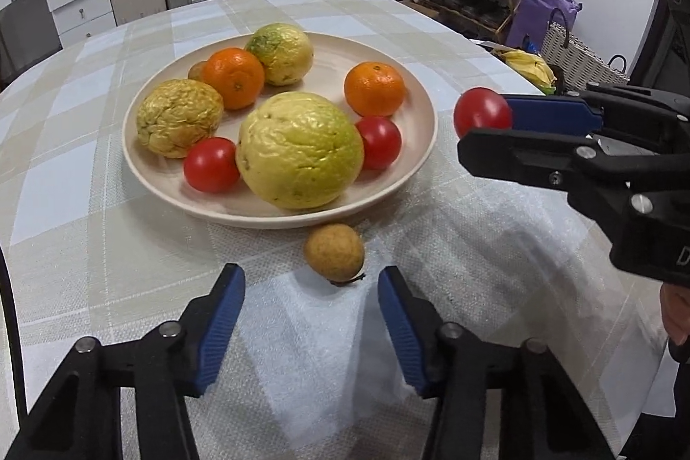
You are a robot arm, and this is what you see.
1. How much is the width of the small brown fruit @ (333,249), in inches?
approx. 1.2 inches
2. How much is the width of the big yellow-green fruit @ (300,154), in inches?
approx. 2.4 inches
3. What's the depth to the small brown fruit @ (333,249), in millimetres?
approx. 139 millimetres
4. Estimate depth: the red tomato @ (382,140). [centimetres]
approx. 17.7 centimetres
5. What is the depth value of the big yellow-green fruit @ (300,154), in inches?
approx. 5.3 inches
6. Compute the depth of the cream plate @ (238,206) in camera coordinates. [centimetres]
approx. 17.6 centimetres
